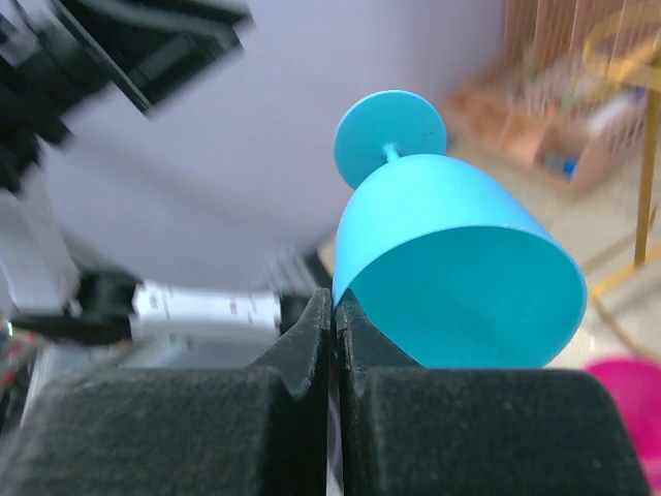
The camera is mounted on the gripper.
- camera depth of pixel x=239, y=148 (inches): 29
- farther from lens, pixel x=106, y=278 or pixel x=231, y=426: pixel x=106, y=278
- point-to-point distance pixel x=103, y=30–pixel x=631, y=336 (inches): 24
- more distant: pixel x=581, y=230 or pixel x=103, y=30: pixel x=581, y=230
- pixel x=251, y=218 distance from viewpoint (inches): 32
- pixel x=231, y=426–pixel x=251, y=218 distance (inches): 32
